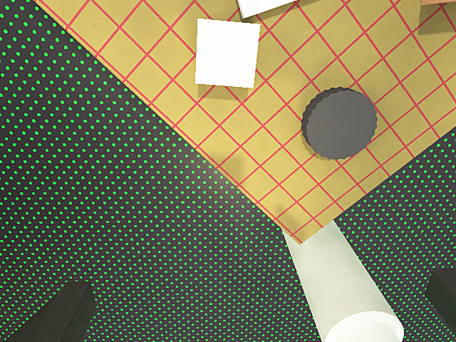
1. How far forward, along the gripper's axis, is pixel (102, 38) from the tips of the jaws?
19.4 cm
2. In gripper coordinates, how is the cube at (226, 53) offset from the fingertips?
0.5 cm left / 4.6 cm up / 15.5 cm forward
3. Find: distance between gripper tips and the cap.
19.8 cm
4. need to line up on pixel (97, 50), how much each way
10.1 cm left / 4.6 cm up
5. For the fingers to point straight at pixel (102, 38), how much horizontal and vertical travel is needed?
9.6 cm left / 5.4 cm up
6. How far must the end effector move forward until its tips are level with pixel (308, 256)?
28.6 cm
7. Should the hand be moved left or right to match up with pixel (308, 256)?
right
